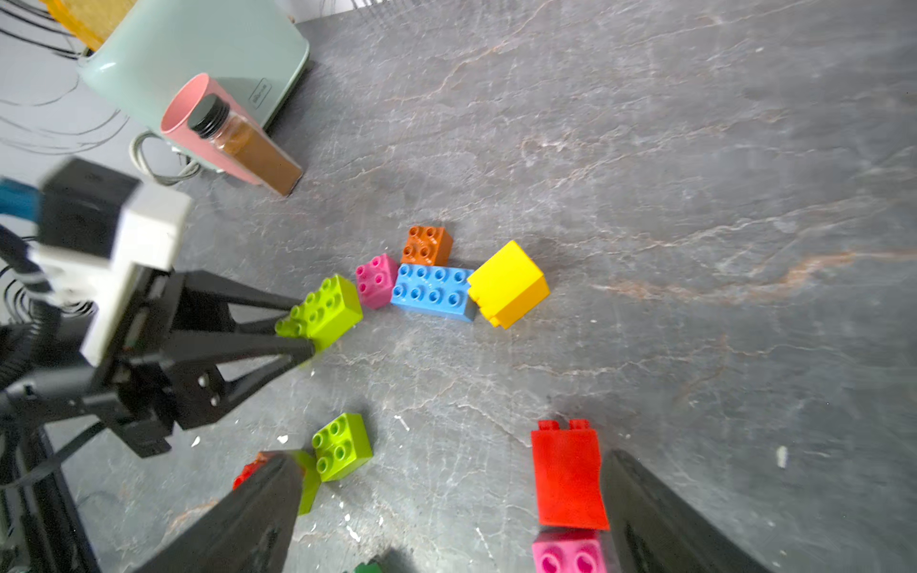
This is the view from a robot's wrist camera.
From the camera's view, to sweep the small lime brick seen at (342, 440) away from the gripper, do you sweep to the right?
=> No
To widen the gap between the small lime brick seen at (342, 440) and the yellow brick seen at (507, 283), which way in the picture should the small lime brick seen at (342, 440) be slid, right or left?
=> Left
